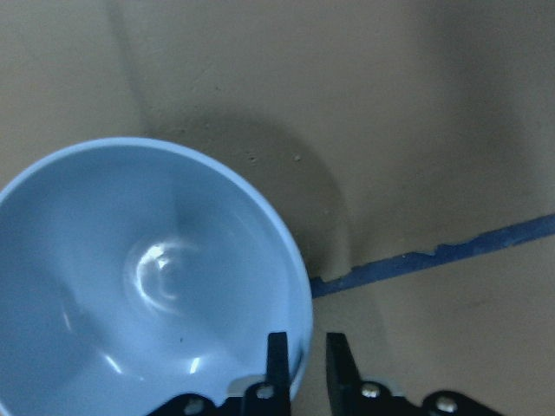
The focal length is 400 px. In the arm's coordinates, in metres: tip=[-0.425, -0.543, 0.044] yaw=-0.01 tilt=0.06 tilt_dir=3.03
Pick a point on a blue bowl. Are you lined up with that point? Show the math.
Blue bowl: pixel (146, 286)
Going straight down, the gripper lands at: (310, 353)
Offset right in the image ≈ -0.080 m
Offset up in the image ≈ 0.016 m
Image right, in the arm's axes = (cos(yaw), sin(yaw)) = (cos(-0.01), sin(-0.01)) = (1.000, -0.010)
Image up, in the arm's axes = (-sin(yaw), cos(yaw)) = (0.010, 1.000)
Move = offset right × image right + offset up × image up = -0.080 × (1.000, -0.010) + 0.016 × (0.010, 1.000) = (-0.080, 0.017) m
New position = tip + move = (-0.425, -0.543) + (-0.080, 0.017) = (-0.505, -0.526) m
Length of the move = √((-0.080)² + 0.017²) = 0.082 m
Lined up (within 0.02 m)? 0.082 ≥ 0.02, so no
